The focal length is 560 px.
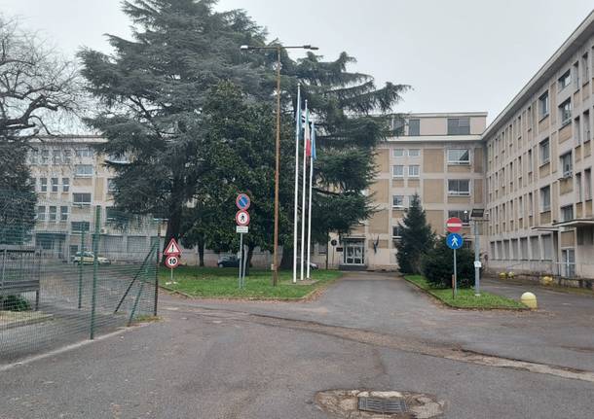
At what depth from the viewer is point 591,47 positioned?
1259 inches

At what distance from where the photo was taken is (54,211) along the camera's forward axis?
1073 cm

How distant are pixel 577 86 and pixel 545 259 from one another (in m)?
13.0

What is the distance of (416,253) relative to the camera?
4506 centimetres

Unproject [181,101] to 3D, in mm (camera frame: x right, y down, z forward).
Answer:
(-6994, -6551, 34219)

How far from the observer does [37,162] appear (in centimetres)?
2922

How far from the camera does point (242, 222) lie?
20.7 m

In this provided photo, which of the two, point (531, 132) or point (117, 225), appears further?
point (531, 132)

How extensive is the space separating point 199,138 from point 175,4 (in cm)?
970

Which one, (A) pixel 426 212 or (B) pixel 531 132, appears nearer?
(B) pixel 531 132

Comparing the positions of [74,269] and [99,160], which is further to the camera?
[99,160]

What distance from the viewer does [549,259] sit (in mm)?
40000

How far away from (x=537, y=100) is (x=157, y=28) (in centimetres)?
2794

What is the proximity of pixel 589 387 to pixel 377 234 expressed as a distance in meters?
59.3

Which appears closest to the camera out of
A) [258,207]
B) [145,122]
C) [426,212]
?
[258,207]

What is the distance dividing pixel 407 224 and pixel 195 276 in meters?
22.0

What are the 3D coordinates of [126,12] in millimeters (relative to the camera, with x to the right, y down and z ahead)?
(-11181, -12933, 36938)

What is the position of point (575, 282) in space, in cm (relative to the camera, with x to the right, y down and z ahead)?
(1583, 414, 3203)

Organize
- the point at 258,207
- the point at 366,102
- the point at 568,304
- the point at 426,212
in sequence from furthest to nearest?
the point at 426,212, the point at 366,102, the point at 258,207, the point at 568,304

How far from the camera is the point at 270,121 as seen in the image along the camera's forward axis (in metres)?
31.9

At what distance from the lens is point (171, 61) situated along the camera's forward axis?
3591cm

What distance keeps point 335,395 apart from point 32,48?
78.3 feet

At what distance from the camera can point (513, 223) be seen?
4962 cm
